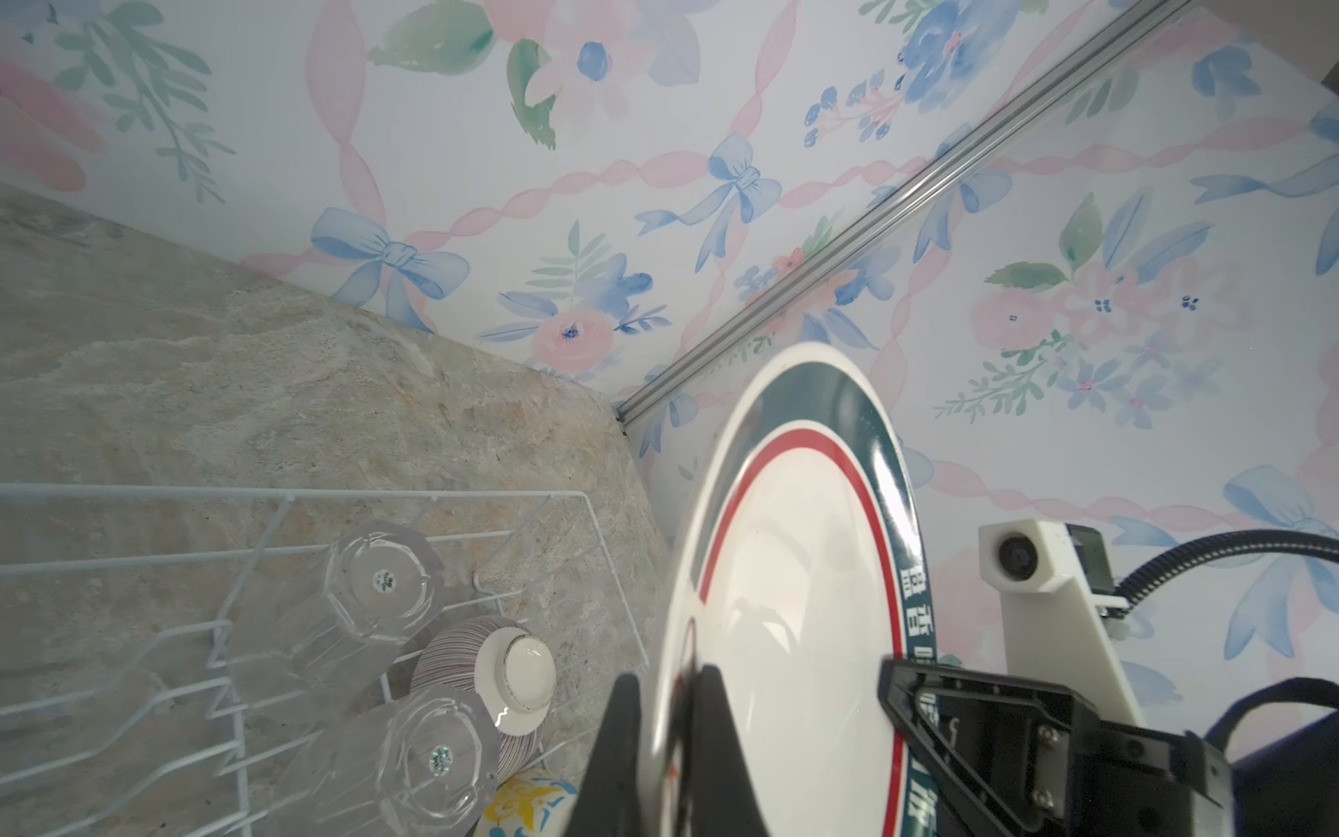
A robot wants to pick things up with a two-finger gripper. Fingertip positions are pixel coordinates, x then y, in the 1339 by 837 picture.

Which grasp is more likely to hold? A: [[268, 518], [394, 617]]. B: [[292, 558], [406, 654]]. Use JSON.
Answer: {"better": "B", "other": "finger_hits_object"}

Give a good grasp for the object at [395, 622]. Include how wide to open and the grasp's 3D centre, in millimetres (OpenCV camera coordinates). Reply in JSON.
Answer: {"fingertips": [[305, 541], [404, 665]], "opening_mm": 87, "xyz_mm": [-173, 93, 267]}

